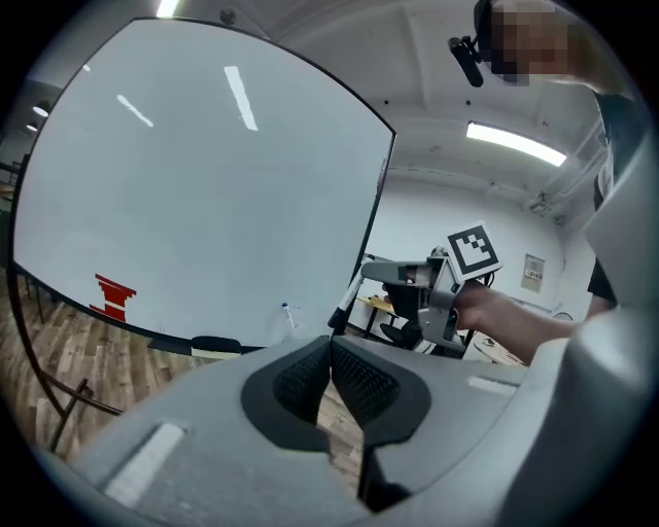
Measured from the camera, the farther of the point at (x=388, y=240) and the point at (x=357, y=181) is the point at (x=388, y=240).
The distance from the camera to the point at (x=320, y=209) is 42.4 centimeters.
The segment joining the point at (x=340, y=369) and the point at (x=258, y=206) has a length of 36.3 centimeters.
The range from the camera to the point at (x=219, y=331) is 32.9 centimeters.
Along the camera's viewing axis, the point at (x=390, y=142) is 53.0 centimeters out.
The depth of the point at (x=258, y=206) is 33.8 centimeters.
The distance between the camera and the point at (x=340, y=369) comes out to 8.8 centimeters.
